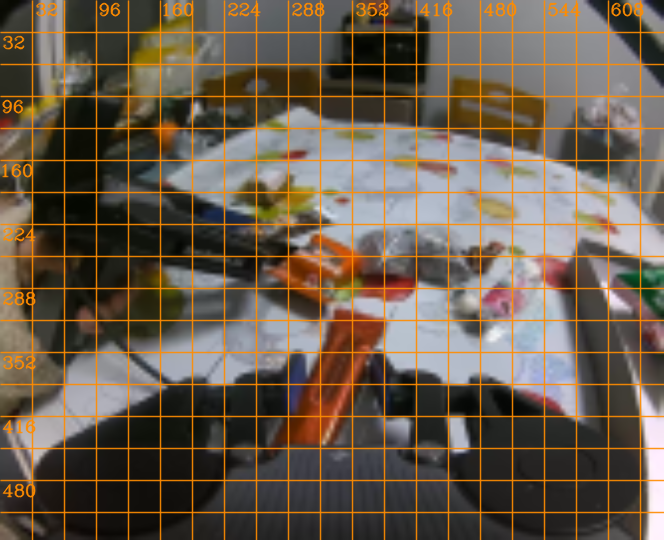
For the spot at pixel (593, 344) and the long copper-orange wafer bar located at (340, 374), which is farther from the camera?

the spot at pixel (593, 344)

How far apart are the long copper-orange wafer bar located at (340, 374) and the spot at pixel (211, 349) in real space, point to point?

91 mm

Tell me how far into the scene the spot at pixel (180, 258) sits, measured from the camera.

143 mm

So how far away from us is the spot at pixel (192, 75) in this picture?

610 mm

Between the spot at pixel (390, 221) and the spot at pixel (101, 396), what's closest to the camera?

the spot at pixel (101, 396)

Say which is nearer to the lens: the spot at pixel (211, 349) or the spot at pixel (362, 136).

the spot at pixel (211, 349)

